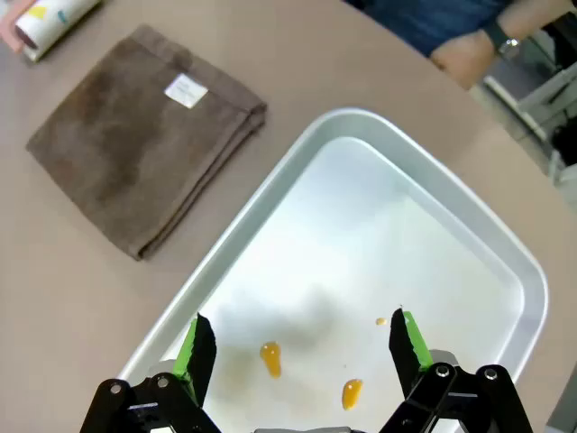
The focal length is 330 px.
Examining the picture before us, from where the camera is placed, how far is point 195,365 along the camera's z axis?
11.1 cm

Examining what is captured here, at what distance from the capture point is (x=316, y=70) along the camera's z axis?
0.934 feet

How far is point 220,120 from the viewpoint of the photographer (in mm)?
254

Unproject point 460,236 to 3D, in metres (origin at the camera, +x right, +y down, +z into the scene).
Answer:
(0.157, 0.014, 0.274)

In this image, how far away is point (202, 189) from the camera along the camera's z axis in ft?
0.825

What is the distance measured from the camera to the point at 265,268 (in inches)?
9.70

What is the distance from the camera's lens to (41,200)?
23.3cm

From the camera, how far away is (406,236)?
0.877ft

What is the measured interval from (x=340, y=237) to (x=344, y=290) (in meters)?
0.041

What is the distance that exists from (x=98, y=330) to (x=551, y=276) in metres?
0.453

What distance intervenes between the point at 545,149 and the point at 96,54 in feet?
5.808

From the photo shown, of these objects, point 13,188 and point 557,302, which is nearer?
point 13,188

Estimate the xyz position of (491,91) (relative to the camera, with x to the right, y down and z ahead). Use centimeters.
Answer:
(95.0, -60.8, 125.2)

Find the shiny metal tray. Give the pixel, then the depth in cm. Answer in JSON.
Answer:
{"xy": [379, 234], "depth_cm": 26.4}

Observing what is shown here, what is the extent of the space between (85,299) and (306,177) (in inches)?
8.13

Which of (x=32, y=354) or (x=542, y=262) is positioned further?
(x=542, y=262)

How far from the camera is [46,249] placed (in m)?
0.227

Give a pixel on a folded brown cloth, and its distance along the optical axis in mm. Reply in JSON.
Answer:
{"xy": [145, 135], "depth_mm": 245}

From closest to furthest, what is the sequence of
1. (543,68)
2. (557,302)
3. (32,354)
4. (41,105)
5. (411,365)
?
(411,365)
(32,354)
(41,105)
(557,302)
(543,68)
